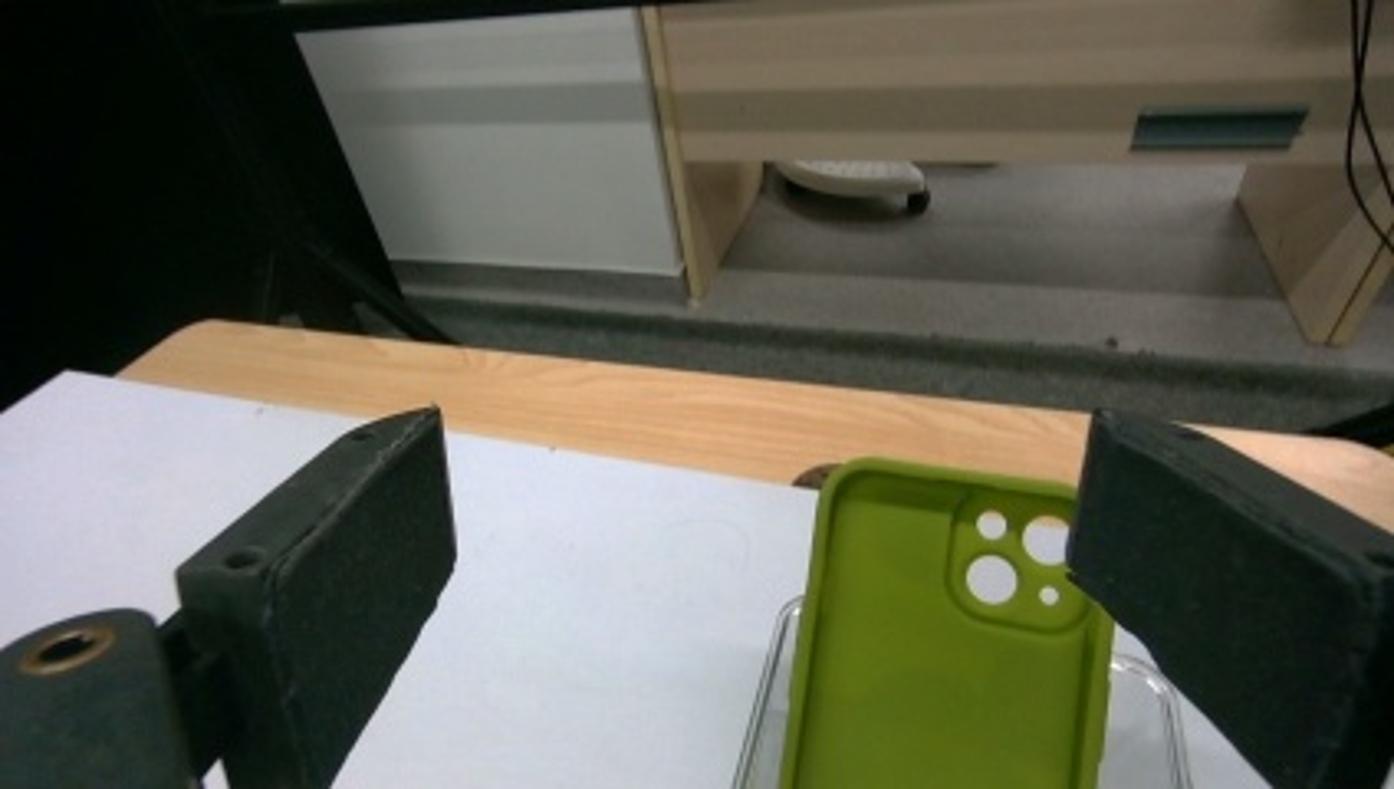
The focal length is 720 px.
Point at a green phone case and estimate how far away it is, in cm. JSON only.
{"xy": [945, 636], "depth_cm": 19.2}
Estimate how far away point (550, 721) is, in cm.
26.5
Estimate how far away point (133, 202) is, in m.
1.223
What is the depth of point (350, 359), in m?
0.513
